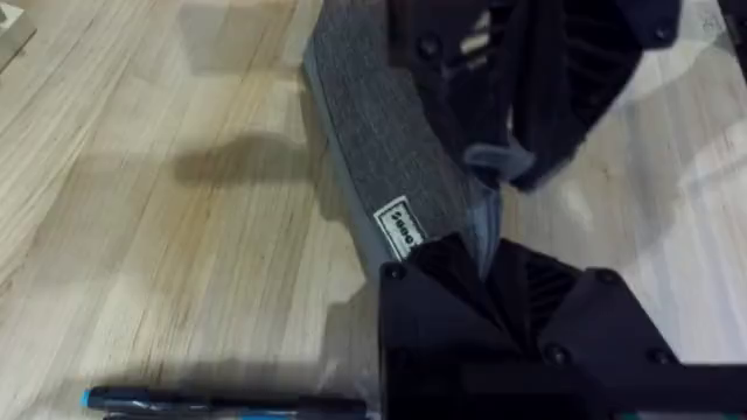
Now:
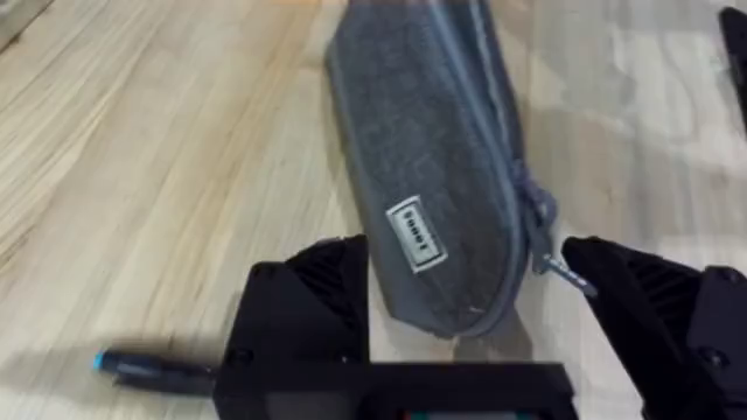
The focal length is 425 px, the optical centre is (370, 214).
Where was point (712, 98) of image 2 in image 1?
[714, 62]
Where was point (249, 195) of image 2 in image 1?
[233, 213]
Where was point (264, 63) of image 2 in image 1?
[239, 79]
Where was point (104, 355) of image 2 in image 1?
[92, 390]
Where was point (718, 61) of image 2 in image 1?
[713, 23]
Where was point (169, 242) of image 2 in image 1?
[154, 268]
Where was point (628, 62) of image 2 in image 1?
hidden
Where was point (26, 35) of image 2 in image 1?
[4, 77]
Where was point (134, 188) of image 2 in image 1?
[116, 218]
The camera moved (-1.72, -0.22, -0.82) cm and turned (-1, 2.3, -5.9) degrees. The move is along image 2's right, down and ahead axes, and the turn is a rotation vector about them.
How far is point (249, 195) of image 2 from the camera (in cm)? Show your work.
In image 1: (233, 213)
Lens distortion: small
Without the rotation = (233, 213) rotated by (1, -2.3, 5.9) degrees = (215, 190)
Shift in x = 215 - 249 = -34 px
Pixels from centre = 215 - 370 = -155 px
Depth = (focal length · move right - pixels from centre · move ahead) / shift = (425 · (-1.72) - (-155) · (-0.82)) / (-34) = (-731 - 127.1) / (-34) = -858.1 / (-34) = 25.2 cm
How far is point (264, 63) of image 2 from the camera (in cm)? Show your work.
In image 1: (239, 79)
Lens distortion: small
Without the rotation = (239, 79) rotated by (1, -2.3, 5.9) degrees = (235, 55)
Shift in x = 235 - 264 = -29 px
Pixels from centre = 235 - 370 = -135 px
Depth = (focal length · move right - pixels from centre · move ahead) / shift = (425 · (-1.72) - (-135) · (-0.82)) / (-29) = (-731 - 110.7) / (-29) = -841.7 / (-29) = 29.0 cm
